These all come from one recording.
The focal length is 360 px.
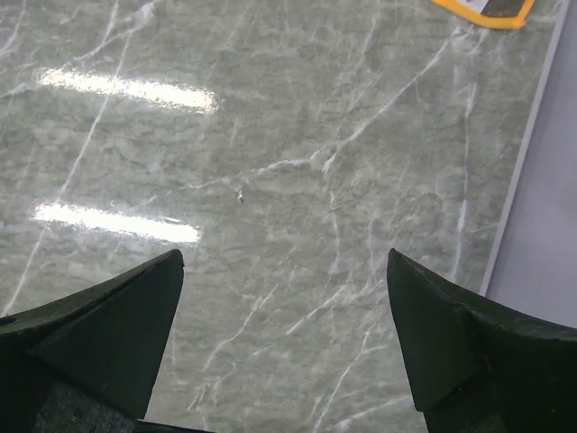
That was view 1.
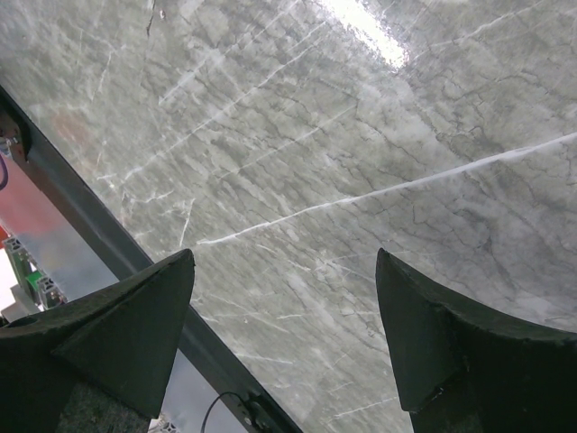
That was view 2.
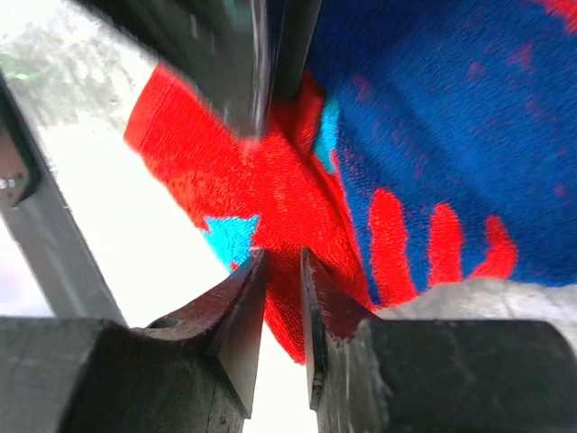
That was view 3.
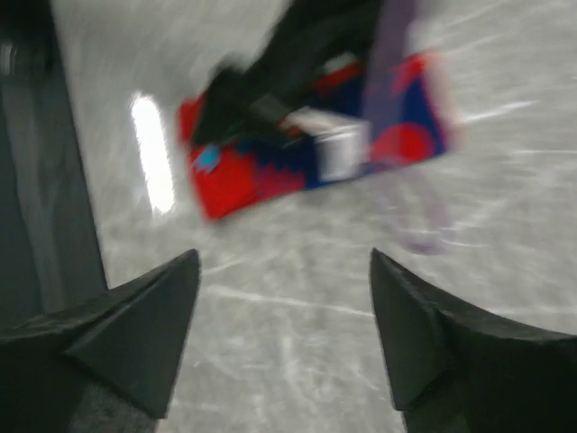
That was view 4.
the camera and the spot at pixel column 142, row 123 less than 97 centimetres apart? Yes.
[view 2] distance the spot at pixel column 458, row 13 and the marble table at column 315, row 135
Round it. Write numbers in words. Eight centimetres.
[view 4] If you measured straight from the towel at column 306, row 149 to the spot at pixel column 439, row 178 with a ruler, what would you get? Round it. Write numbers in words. Seventeen centimetres.
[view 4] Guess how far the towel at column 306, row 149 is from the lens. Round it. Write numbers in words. Forty-one centimetres.
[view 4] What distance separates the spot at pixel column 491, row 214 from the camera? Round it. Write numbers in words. Forty-four centimetres.
